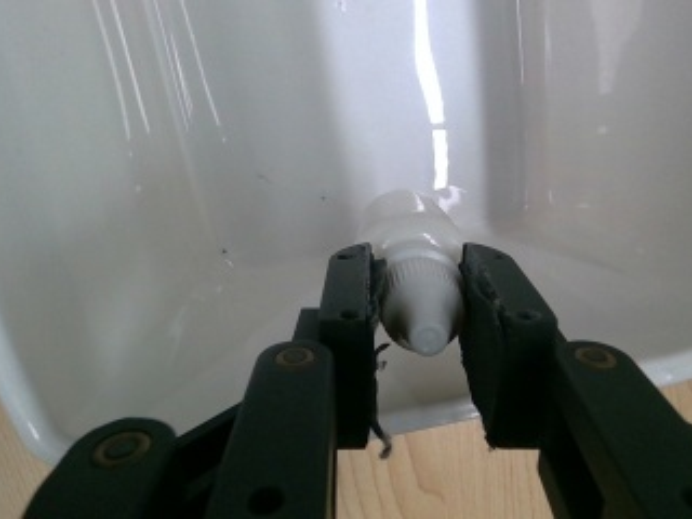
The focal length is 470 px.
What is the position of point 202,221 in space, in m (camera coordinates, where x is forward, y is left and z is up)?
(0.215, 0.064, 0.017)

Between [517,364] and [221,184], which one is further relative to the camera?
[221,184]

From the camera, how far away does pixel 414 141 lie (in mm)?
210

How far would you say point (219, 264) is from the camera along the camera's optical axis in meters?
0.219

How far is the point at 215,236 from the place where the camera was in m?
0.217

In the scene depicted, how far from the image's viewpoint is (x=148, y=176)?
0.208 m

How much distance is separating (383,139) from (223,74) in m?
0.072

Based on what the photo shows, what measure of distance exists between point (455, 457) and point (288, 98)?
0.204 metres

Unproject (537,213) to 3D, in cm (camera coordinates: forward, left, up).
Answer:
(21.6, -9.1, 2.2)

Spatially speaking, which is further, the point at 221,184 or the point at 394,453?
the point at 394,453

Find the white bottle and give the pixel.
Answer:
(416, 260)

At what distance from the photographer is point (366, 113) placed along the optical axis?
8.12 inches

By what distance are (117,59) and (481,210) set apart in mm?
167

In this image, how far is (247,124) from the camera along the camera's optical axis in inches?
8.09

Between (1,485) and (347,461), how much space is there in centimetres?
17.2

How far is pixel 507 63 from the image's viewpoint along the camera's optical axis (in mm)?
203

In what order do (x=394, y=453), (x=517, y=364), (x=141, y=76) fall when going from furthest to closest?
(x=394, y=453)
(x=141, y=76)
(x=517, y=364)

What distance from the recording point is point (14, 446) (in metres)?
0.241
